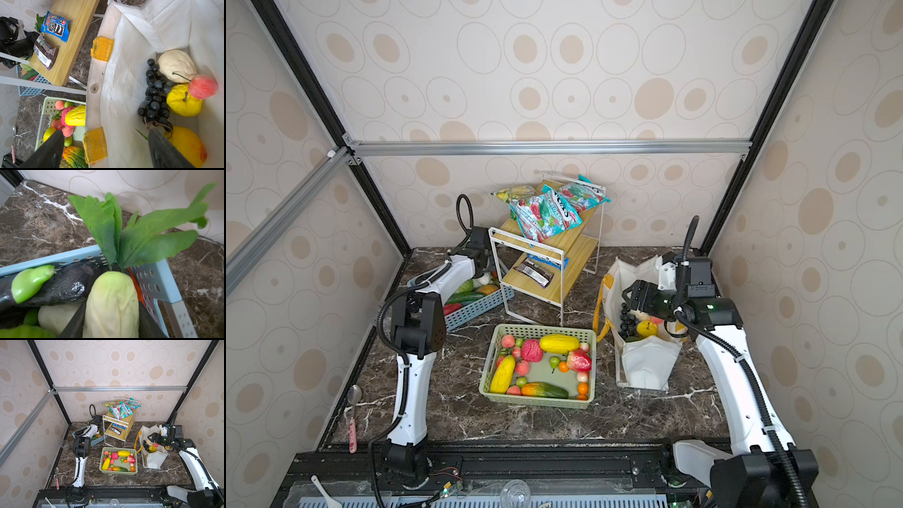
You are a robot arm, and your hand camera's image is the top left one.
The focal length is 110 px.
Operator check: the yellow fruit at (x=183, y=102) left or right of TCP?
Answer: Right, as far as I can tell.
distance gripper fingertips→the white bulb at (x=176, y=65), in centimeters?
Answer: That's about 22.0 centimeters.
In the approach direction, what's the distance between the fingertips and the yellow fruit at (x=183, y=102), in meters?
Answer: It's 0.115 meters.
